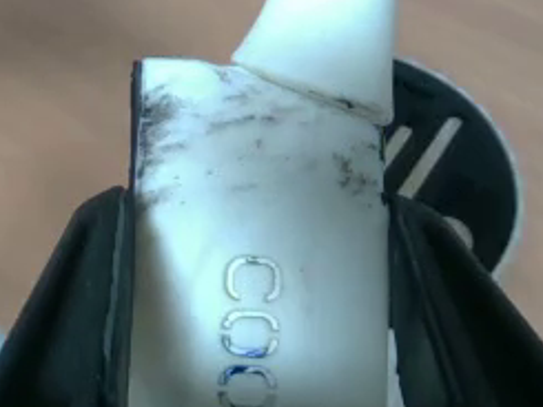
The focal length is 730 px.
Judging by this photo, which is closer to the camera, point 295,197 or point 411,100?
point 295,197

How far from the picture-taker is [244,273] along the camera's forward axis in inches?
4.93

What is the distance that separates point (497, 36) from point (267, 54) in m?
0.574

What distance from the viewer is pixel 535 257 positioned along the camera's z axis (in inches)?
20.69

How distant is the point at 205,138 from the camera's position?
13.1 centimetres

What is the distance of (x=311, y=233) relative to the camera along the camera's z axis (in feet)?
0.422

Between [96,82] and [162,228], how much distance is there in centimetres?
52.1

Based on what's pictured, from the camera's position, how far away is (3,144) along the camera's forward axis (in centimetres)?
57.2

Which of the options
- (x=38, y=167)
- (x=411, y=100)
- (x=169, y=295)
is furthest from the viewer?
(x=38, y=167)

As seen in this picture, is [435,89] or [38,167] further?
[38,167]

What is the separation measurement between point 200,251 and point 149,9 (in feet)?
1.955

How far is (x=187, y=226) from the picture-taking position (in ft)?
0.414

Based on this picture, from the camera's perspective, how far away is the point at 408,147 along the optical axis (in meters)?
0.321

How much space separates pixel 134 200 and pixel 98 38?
0.560m

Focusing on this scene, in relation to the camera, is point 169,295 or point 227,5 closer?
point 169,295

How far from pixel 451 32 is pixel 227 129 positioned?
1.871 feet

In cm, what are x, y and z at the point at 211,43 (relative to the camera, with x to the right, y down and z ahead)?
(-5.5, -14.3, 64.9)

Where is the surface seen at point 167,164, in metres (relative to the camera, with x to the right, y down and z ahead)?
(-0.019, -0.007, 0.129)

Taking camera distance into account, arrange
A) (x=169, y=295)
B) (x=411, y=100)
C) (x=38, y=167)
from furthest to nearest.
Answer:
1. (x=38, y=167)
2. (x=411, y=100)
3. (x=169, y=295)

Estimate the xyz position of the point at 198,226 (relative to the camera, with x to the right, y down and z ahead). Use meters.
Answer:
(-0.013, 0.004, 0.126)

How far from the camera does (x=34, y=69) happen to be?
2.050ft

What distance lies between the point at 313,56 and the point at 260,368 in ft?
0.187

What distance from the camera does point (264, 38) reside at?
5.37 inches
